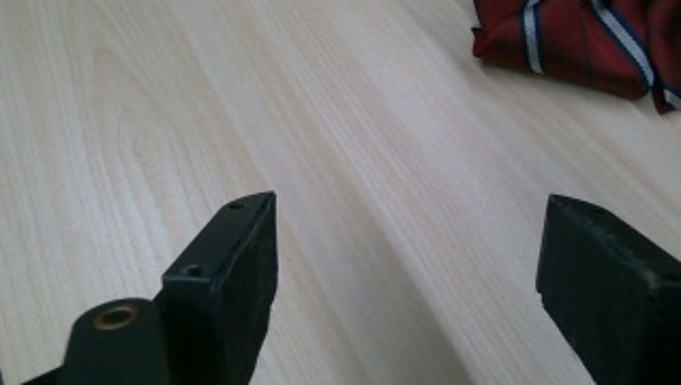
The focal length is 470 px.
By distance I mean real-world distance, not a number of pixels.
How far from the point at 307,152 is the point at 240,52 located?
59 mm

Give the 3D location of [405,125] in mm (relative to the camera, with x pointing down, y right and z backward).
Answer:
(-26, 26, -182)

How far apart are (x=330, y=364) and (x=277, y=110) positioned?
10.0 centimetres

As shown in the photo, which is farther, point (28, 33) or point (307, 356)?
point (28, 33)

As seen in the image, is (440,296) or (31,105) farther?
(31,105)

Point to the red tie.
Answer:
(647, 7)

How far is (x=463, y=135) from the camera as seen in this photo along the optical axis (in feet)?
0.583

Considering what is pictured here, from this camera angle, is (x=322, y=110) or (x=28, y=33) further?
(x=28, y=33)

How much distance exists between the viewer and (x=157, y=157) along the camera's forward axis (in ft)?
0.617

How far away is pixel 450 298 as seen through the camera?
0.155 m

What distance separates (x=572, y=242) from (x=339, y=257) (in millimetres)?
91

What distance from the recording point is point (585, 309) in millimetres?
81

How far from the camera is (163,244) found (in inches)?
6.82

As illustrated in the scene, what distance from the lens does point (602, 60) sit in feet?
0.546

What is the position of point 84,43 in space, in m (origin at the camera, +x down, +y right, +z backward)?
(-0.068, -0.116, -0.216)

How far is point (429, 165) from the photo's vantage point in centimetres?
17.4

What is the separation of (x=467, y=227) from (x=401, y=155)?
37 millimetres

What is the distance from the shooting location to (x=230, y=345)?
74 mm
